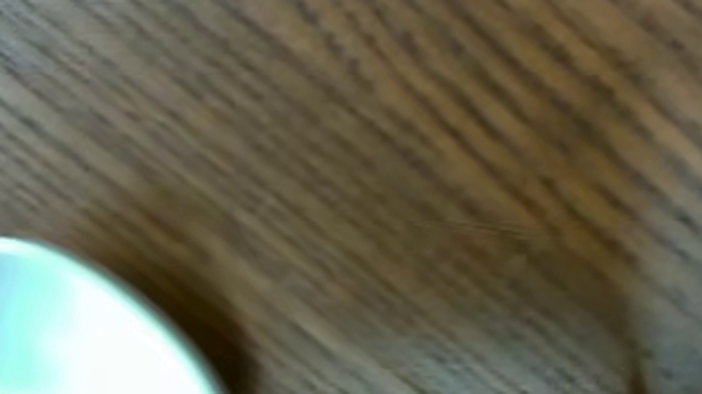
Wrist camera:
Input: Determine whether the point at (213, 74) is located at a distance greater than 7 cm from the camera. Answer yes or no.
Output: yes
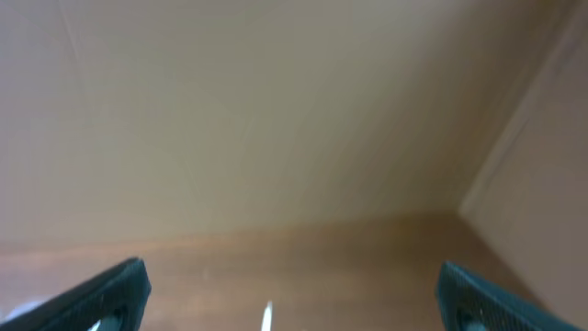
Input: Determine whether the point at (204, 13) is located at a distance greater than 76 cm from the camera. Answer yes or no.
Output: no
